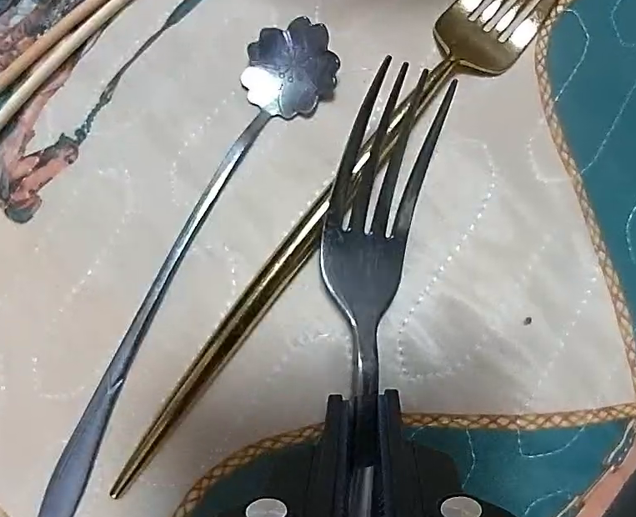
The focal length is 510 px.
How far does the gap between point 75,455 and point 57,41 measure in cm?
12.9

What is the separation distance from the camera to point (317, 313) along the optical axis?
0.130 m

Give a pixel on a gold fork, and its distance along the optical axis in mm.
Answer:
(497, 2), 144 mm

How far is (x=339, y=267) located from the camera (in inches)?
5.09

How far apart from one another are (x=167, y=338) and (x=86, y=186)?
0.051 metres

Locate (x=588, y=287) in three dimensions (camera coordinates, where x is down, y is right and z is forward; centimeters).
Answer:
(0.7, 7.4, 12.8)

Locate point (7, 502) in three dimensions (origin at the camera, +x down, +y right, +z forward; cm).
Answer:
(7.1, -9.6, 12.2)

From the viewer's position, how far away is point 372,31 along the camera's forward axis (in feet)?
0.470

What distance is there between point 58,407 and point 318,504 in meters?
0.087

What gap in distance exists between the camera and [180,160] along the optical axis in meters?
0.138

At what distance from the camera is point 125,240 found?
0.134 m

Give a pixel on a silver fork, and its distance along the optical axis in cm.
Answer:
(365, 251), 13.0 cm

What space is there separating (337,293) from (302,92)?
5.7cm

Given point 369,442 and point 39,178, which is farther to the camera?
point 39,178

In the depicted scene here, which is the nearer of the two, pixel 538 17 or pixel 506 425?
pixel 506 425

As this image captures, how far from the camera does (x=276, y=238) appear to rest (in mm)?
133

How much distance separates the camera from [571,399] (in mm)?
123

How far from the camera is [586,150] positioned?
0.441 ft

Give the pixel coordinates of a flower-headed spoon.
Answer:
(292, 70)

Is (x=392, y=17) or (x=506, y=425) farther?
(x=392, y=17)
